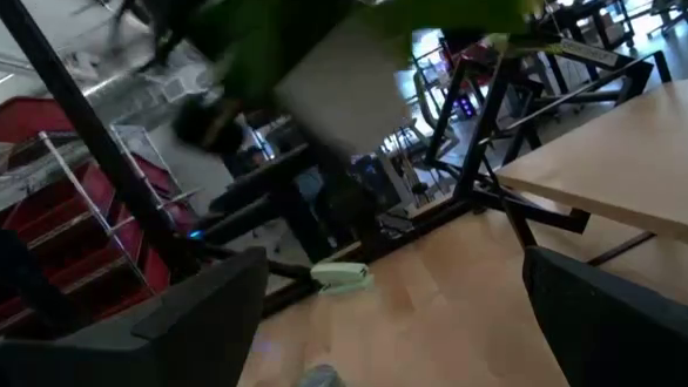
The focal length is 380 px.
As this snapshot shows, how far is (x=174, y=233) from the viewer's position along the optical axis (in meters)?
0.760

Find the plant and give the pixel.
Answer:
[334, 56]

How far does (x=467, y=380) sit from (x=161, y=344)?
31.5cm

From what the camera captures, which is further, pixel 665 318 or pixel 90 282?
pixel 90 282

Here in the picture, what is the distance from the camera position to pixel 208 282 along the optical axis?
8.2cm

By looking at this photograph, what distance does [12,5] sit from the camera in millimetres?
736

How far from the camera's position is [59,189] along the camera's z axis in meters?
3.004

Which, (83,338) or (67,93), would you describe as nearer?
(83,338)

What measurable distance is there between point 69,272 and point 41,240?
31.8 centimetres

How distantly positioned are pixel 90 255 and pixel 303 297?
2.766 m

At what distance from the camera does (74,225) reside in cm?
286.1

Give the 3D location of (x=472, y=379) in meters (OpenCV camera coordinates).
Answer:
(0.108, 0.157, 0.312)

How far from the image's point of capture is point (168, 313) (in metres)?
0.068

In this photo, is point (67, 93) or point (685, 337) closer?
point (685, 337)

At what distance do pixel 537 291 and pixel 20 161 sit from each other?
399.2 centimetres

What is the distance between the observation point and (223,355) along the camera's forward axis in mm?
82

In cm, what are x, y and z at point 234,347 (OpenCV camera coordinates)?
(-2.5, 3.5, 8.7)

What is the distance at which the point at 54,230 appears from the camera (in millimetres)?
2867
